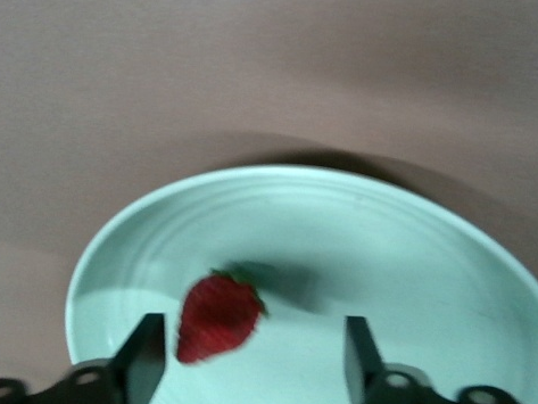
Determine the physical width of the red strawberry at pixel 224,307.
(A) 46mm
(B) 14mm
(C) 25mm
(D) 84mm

C

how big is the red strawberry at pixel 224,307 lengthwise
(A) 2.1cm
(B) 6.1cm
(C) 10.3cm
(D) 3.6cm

D

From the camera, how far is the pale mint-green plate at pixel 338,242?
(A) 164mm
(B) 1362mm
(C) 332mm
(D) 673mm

A

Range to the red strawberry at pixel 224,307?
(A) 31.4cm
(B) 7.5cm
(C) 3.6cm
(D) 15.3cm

D

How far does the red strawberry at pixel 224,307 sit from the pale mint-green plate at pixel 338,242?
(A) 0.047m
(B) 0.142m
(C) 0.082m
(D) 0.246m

A

